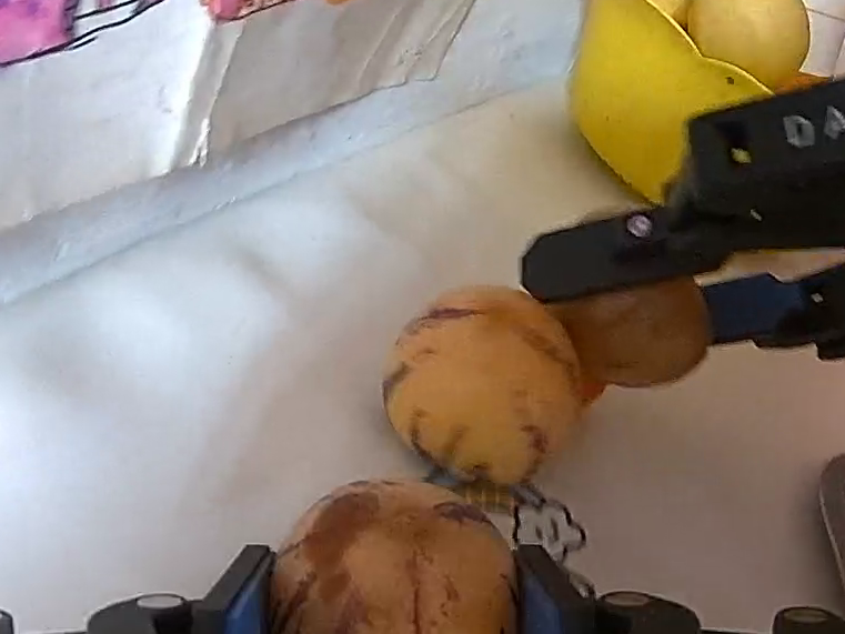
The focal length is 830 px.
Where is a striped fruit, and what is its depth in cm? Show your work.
Pixel: (485, 385)
Edge pixels: (418, 451), (553, 316)
Span in the image = sqrt((553 - 418)^2 + (451 - 316)^2) = 191 px
Real span ≈ 5.0 cm
Distance = focal length * real span / span in the image = 830 * 5.0 / 191 = 21.7 cm
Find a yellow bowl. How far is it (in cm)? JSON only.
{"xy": [640, 80], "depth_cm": 36.2}
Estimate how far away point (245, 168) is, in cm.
26.8
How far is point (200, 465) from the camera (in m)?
0.197
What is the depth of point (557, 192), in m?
0.380
